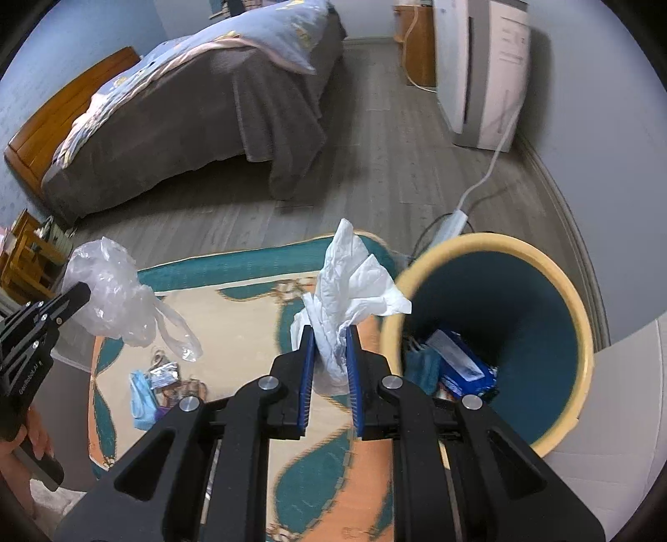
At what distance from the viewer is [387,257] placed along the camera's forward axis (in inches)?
13.33

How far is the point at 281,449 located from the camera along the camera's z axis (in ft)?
0.707

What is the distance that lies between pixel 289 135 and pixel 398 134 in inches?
17.06

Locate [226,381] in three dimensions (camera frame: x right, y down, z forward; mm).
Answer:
(-124, 129, 268)

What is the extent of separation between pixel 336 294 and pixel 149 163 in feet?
3.259

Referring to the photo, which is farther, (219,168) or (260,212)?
(219,168)

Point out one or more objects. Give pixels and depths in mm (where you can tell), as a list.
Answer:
- silver wrapper (165, 371): 278 mm
- power strip (452, 223): 514 mm
- blue face mask (142, 400): 239 mm
- crumpled white tissue (350, 288): 129 mm
- patterned rug (250, 317): 299 mm
- yellow trash bin (584, 334)

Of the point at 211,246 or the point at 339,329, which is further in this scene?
the point at 211,246

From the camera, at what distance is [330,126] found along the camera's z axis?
93.6 cm

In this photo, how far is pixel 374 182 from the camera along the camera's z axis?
0.716m

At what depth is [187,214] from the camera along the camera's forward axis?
0.819m

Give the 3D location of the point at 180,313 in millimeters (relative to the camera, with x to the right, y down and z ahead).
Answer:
(-218, 59, 324)

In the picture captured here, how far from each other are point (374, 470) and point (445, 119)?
3.639ft

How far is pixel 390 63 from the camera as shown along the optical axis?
137.5 cm

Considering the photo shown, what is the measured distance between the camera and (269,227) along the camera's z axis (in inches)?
27.50

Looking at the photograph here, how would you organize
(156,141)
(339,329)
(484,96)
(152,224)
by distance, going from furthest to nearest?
(152,224) → (156,141) → (484,96) → (339,329)

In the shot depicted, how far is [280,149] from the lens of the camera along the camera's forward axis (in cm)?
63.4

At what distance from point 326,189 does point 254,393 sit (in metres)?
0.725
